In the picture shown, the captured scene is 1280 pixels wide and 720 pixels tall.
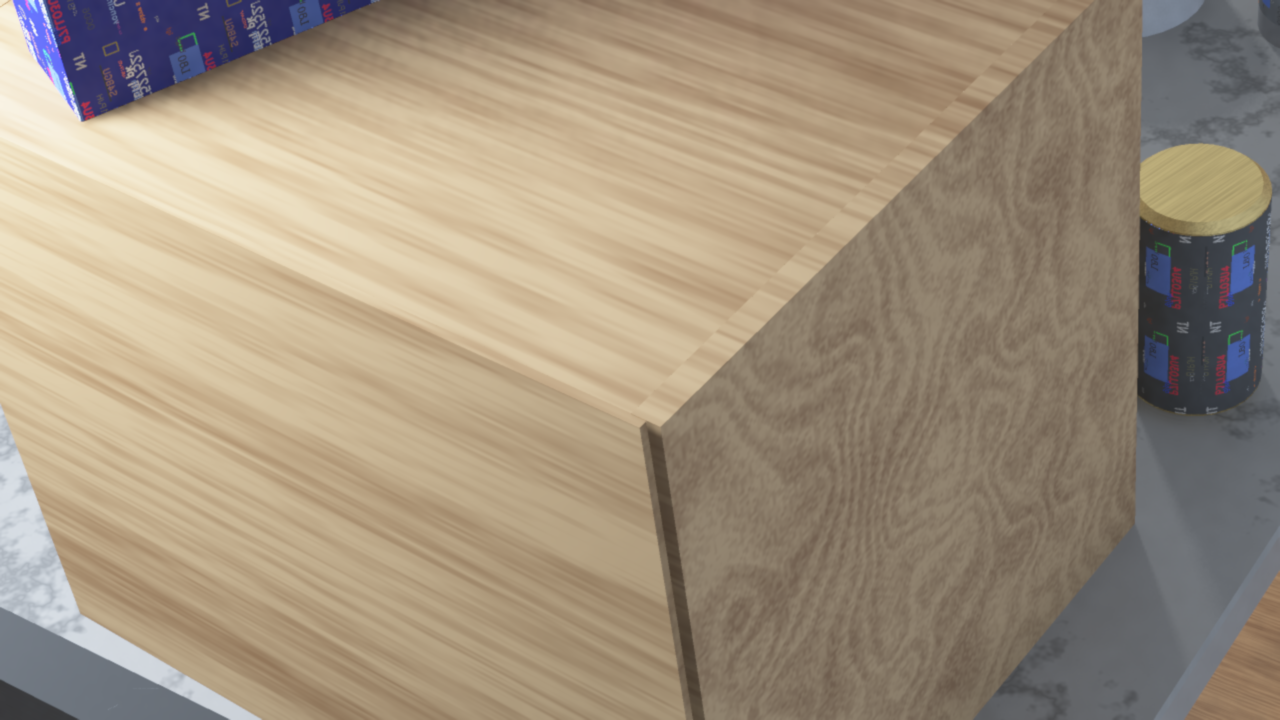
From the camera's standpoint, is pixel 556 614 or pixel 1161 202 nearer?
pixel 556 614

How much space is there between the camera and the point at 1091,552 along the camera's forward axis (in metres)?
1.202

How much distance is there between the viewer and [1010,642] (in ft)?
3.811

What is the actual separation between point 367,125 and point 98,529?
11.50 inches

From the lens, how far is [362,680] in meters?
1.111

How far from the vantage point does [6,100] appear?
3.403 ft

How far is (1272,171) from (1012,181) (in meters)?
0.457

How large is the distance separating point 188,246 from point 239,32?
0.339ft

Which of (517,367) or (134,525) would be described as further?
(134,525)

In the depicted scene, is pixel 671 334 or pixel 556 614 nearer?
pixel 671 334

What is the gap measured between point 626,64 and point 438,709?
277 mm

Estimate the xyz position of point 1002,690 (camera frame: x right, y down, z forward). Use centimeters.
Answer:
(16.0, 14.6, 116.8)

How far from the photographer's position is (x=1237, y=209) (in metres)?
1.204

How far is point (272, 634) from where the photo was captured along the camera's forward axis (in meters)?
1.141

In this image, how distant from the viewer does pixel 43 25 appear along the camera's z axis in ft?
3.289

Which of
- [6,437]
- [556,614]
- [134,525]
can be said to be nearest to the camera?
[556,614]

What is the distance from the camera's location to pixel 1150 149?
1.437 meters

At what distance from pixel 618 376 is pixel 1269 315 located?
556mm

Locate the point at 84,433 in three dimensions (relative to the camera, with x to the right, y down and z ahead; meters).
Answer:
(-0.239, 0.032, 1.138)

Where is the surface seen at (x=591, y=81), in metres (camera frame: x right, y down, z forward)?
(-0.018, -0.106, 1.002)

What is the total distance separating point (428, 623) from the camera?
103.9 cm

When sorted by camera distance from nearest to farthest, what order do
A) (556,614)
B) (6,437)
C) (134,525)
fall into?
1. (556,614)
2. (134,525)
3. (6,437)

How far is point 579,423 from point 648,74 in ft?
0.588
